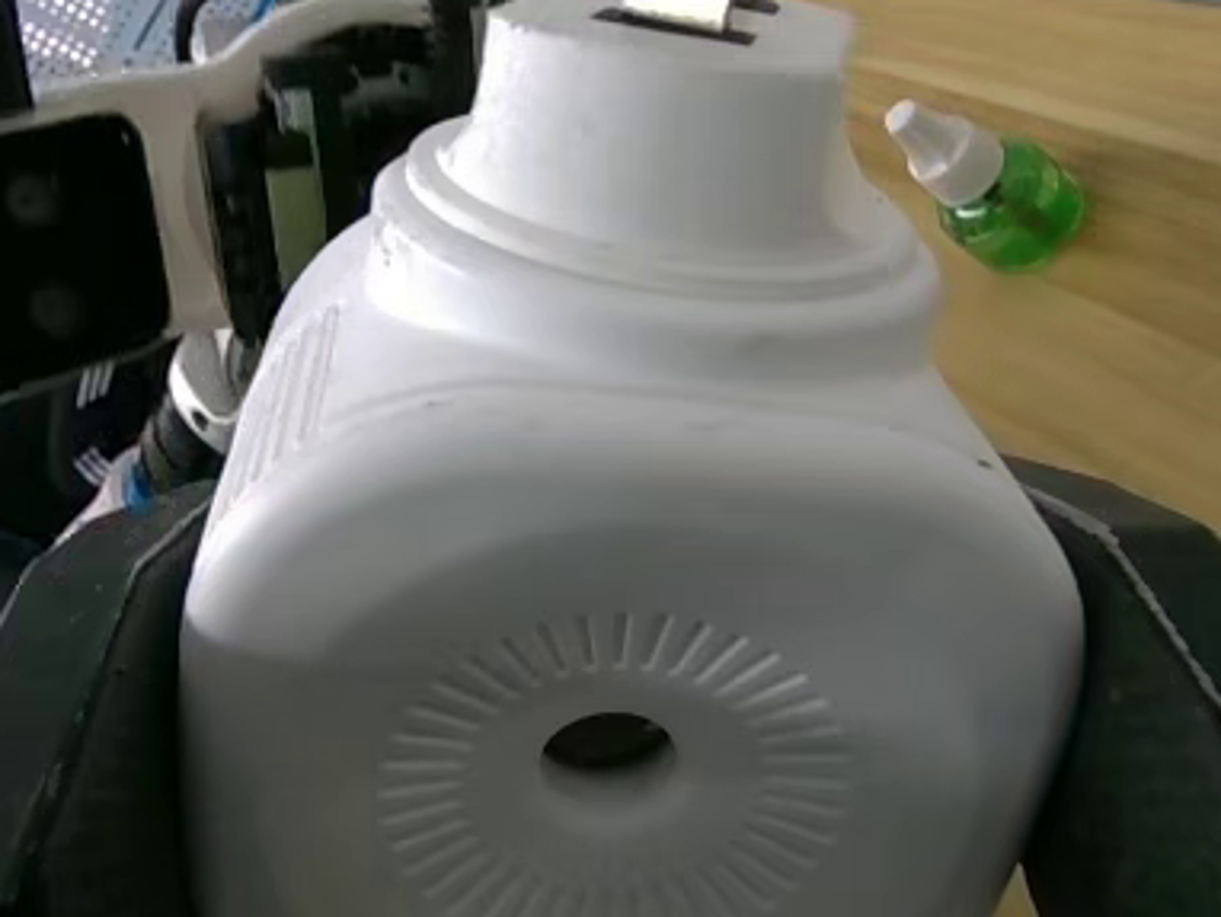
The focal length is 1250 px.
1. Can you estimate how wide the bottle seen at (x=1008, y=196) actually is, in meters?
Probably around 0.038m.
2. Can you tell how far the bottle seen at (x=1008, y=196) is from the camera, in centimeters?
Around 44.8cm.
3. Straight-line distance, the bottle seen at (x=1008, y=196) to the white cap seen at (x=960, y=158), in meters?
About 0.033m apart.
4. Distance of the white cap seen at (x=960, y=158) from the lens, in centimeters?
42.9cm or so.
